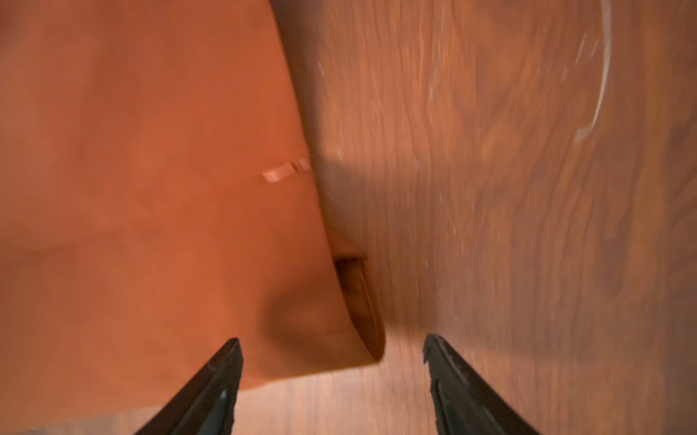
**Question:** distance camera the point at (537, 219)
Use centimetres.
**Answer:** The depth is 12.3 cm.

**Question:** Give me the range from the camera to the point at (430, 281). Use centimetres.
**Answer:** Around 13.0 cm.

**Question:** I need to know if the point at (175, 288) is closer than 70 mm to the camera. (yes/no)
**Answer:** no

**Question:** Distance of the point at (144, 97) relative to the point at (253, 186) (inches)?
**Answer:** 2.7 in or so.

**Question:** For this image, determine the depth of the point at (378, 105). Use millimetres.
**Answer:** It's 134 mm away.

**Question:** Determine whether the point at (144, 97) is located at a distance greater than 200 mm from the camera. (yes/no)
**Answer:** no

